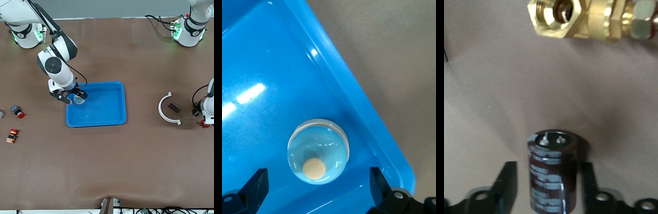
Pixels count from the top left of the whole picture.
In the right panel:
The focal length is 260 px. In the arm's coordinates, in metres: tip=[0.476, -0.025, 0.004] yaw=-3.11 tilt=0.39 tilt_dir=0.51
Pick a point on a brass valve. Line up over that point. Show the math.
Brass valve: at (614, 16)
Going straight down, the gripper lands at: (547, 184)
Gap right in the picture ≈ 0.043 m
Gap up in the picture ≈ 0.104 m
Picture right, in the arm's axes = (cos(yaw), sin(yaw)) = (cos(-3.11), sin(-3.11)) = (-1.000, -0.032)
Picture up, in the arm's axes = (-sin(yaw), cos(yaw)) = (0.032, -1.000)
Move = gap right × picture right + gap up × picture up = 0.043 × (-1.000, -0.032) + 0.104 × (0.032, -1.000) = (-0.040, -0.105) m
Goal = tip + move = (0.476, -0.025) + (-0.040, -0.105) = (0.436, -0.130) m
Distance to move = √((-0.040)² + (-0.105)²) = 0.112 m
Lined up to begin with (within 0.02 m)? 0.112 ≥ 0.02, so no
